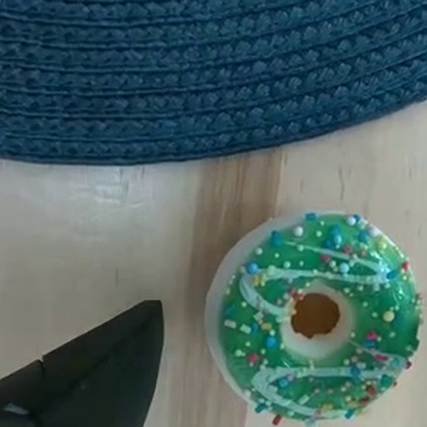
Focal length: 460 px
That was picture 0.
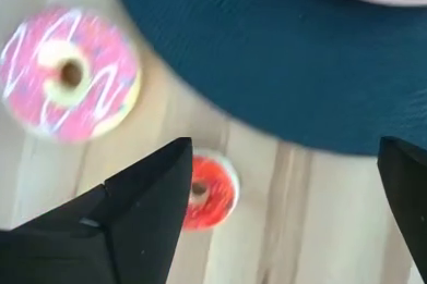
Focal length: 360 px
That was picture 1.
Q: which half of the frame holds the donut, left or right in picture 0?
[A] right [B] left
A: A
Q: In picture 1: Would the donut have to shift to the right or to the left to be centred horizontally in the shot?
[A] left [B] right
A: B
